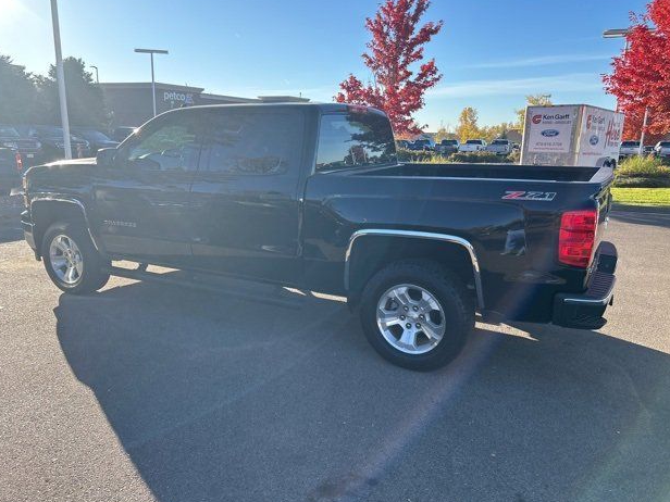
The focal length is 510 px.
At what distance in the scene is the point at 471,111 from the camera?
69.5 meters

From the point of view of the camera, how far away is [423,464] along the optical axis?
2837mm

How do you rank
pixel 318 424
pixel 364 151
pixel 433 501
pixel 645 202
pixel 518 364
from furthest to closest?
pixel 645 202 > pixel 364 151 > pixel 518 364 > pixel 318 424 > pixel 433 501

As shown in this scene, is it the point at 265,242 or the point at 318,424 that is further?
the point at 265,242

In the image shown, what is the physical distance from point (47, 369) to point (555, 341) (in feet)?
14.0

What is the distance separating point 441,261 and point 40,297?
4473 millimetres

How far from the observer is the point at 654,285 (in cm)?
620

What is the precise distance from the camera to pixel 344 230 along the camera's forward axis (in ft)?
13.2

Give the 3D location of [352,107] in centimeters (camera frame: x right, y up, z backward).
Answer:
(17, 139, -487)

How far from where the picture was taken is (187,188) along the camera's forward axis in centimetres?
473

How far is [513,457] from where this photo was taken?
2.90 m

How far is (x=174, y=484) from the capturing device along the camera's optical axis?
104 inches

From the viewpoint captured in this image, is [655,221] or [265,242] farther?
[655,221]

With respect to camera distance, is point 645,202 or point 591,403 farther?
point 645,202

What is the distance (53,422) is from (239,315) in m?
2.18

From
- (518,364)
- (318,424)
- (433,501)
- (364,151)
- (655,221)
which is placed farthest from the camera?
(655,221)

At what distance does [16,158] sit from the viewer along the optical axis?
41.7 feet

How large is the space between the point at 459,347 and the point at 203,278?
10.2ft

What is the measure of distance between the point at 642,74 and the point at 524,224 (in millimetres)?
11010

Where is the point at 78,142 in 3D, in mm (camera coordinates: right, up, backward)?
(-12006, 5073, -23656)

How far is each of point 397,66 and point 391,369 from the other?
54.9 feet

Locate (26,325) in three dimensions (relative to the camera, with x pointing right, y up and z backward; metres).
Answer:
(-2.93, -0.71, -4.78)

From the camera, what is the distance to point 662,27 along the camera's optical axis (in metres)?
11.3
